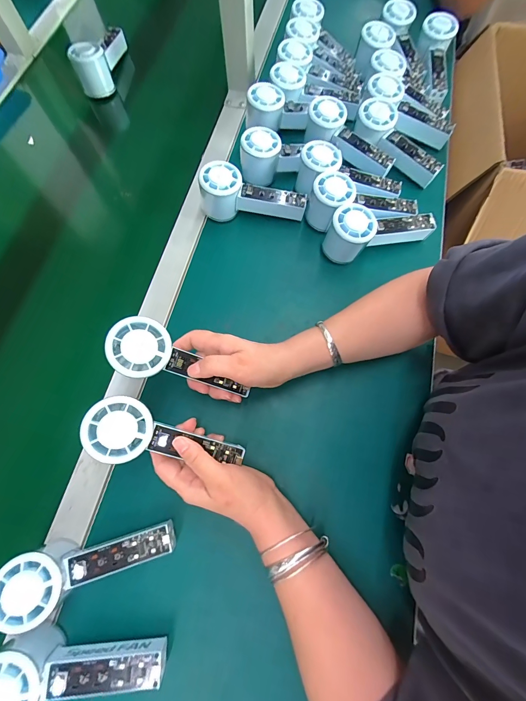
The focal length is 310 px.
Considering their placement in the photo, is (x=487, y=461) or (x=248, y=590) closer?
(x=487, y=461)

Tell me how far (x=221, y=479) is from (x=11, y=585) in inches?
7.92

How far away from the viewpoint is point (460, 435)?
0.775ft

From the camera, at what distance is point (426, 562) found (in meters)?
0.22

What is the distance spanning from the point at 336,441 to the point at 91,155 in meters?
0.95

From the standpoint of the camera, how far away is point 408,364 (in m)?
0.37

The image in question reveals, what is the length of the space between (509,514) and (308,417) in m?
0.21

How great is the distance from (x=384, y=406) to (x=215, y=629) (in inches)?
11.64

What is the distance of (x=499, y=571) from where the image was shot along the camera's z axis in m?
0.18

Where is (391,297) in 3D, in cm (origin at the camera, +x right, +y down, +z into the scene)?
(14.6, -6.0, 34.6)

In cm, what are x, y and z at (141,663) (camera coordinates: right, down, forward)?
(-10.8, 28.0, 27.3)

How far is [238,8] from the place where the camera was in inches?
17.42

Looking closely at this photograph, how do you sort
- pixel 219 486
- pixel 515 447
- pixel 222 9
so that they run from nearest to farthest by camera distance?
1. pixel 515 447
2. pixel 219 486
3. pixel 222 9

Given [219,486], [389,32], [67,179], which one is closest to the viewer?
[219,486]

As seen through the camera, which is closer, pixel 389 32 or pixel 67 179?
pixel 389 32

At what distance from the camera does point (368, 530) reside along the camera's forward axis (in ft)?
1.10

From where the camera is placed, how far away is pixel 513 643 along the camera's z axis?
16.5 cm

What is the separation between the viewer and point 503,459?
0.681ft

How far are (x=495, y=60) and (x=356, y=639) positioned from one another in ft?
3.20

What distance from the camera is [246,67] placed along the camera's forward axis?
20.26 inches

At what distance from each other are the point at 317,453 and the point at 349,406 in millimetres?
68

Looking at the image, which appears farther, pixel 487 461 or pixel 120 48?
pixel 120 48

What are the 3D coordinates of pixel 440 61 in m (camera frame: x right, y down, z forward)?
(0.319, -0.521, 0.552)
